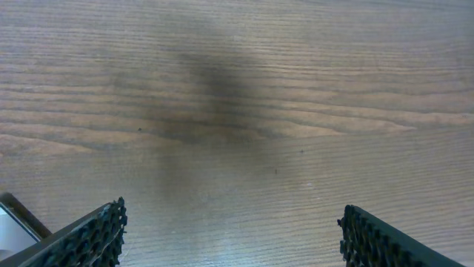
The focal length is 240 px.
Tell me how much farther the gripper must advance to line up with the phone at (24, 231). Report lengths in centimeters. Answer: 6.8
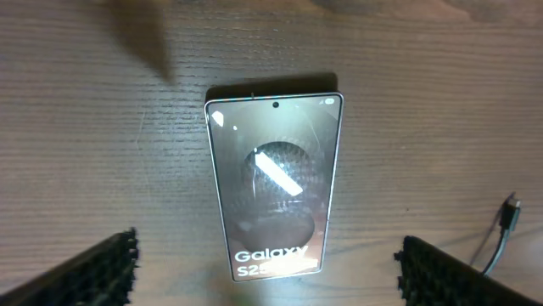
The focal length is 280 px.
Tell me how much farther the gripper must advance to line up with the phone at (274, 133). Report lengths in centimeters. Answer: 7.9
